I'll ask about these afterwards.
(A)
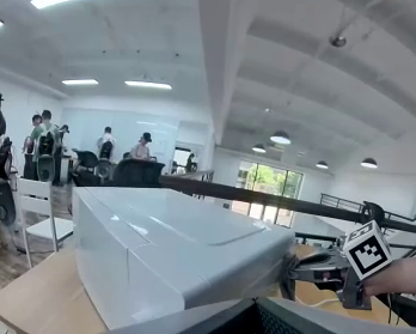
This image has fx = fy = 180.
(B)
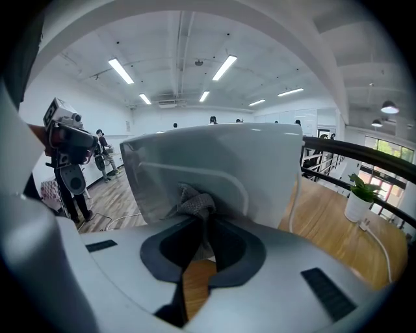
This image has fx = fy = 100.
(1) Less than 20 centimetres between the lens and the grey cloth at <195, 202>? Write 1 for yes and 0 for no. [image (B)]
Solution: 1
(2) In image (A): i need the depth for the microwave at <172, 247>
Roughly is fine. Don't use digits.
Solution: twenty-one centimetres
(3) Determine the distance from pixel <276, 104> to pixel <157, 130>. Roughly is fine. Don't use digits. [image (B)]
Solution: six hundred seventy-nine centimetres
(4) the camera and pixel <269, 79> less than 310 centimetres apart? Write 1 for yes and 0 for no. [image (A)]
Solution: 0
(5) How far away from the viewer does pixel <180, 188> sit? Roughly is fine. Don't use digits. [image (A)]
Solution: one hundred eleven centimetres
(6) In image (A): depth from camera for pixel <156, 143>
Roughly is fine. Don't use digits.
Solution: five hundred sixty-three centimetres
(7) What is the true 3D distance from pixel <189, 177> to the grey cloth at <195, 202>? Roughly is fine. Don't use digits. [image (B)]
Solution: three centimetres
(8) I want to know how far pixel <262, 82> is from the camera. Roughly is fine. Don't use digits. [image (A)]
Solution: four hundred twenty-three centimetres
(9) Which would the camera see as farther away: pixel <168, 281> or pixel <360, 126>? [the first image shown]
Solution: pixel <360, 126>
